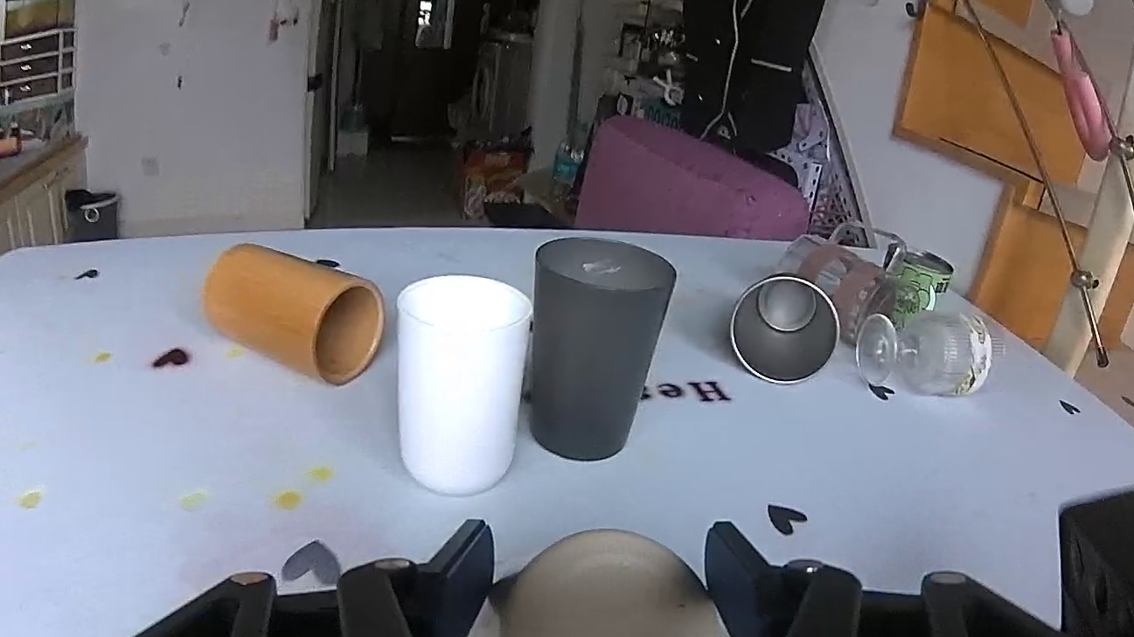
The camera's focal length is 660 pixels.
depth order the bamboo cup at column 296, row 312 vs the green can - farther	The green can
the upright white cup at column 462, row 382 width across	5.6 centimeters
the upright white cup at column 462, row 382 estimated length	10.7 centimeters
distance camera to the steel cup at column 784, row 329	45.8 centimeters
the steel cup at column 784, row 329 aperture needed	7.9 centimeters
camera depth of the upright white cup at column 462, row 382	27.6 centimeters
